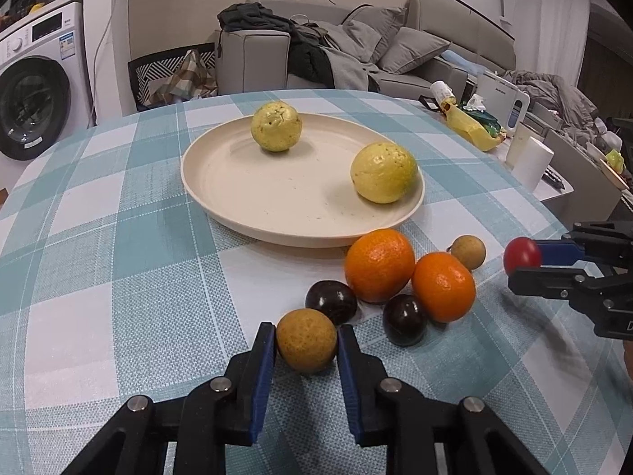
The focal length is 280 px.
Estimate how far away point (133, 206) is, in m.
0.22
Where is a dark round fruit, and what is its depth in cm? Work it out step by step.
Location: (330, 297)
Edges: (311, 287), (355, 313)
Size in pixels = √((355 − 311)² + (313 − 287)²) = 51 px
Real size ≈ 3.0 cm
Distance from the camera = focal length × real size ÷ size in pixels = 280 × 3.0 ÷ 51 = 16.5 cm
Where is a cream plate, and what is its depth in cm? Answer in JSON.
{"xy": [299, 197], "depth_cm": 24.5}
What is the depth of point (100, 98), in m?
0.90
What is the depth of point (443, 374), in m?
0.15
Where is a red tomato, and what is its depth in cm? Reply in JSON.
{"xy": [522, 252], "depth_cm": 16.1}
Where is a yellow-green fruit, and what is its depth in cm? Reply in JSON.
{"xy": [385, 171], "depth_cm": 21.8}
